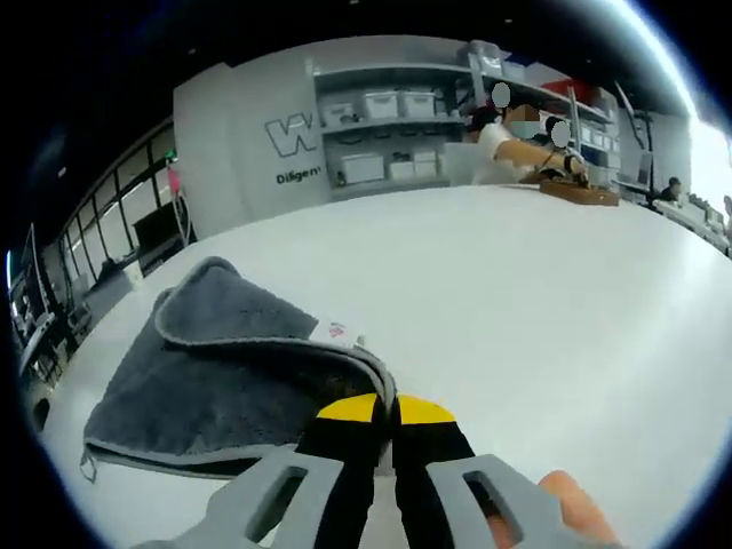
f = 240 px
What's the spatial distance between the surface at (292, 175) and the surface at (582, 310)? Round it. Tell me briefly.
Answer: Looks like 107 inches.
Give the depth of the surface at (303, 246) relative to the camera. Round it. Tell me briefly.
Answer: Roughly 19 inches.
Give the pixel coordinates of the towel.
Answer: (229, 366)
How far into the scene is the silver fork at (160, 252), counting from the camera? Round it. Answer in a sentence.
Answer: I can't see the silver fork here.
